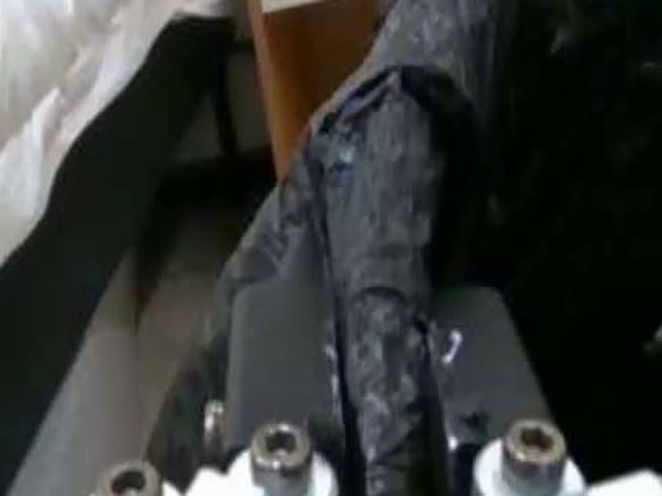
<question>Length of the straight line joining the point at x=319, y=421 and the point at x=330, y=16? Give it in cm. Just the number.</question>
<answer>76.2</answer>
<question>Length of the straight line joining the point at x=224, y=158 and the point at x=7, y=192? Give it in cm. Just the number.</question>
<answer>81.9</answer>
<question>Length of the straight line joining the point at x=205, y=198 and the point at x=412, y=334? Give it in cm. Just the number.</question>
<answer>109.8</answer>
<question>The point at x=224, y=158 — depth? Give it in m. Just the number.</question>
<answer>1.181</answer>
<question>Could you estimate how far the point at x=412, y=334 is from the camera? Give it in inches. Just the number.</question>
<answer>4.4</answer>
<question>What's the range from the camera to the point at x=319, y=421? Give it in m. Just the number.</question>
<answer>0.099</answer>
